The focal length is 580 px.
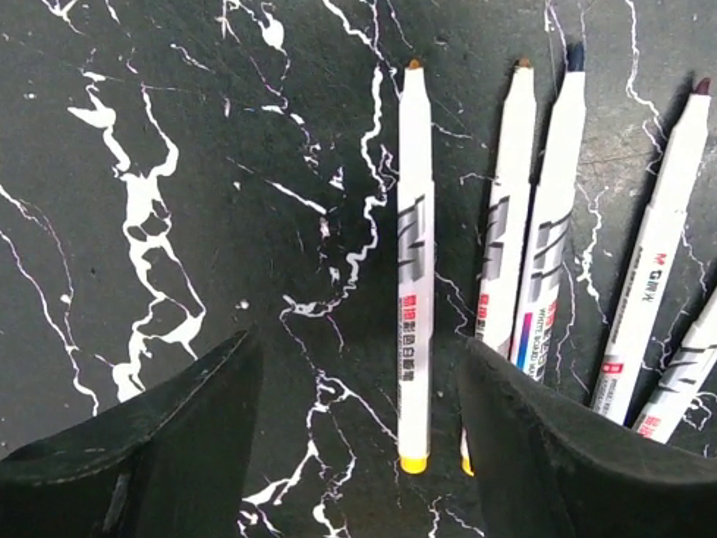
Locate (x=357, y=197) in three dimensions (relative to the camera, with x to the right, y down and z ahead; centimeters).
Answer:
(0.0, -2.0, 16.4)

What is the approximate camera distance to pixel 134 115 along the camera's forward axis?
0.16 meters

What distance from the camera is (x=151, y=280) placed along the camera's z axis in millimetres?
184

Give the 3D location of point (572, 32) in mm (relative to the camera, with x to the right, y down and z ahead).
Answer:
(52, -58, 139)

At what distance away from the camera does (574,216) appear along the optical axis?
15.9cm

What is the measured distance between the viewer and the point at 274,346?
189mm

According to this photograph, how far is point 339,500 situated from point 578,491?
16.7cm

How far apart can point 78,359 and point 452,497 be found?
0.14m

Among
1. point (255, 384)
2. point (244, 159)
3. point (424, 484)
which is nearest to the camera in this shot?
point (255, 384)

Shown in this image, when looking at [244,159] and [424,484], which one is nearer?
[244,159]

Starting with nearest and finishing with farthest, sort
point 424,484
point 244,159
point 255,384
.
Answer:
point 255,384
point 244,159
point 424,484

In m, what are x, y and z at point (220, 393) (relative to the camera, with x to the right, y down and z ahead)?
(-0.025, 0.023, 0.107)

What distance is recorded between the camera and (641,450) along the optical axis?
71mm

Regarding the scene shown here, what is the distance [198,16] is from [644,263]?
134mm

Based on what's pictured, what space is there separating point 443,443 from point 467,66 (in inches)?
4.84

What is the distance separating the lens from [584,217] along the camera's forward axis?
6.24 inches

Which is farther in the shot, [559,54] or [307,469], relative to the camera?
[307,469]

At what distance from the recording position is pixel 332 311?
0.18m

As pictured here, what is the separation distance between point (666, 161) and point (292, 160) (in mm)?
98

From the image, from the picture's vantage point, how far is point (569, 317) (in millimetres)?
172

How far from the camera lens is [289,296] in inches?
7.09

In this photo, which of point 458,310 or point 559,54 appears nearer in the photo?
point 559,54

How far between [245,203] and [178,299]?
0.138ft
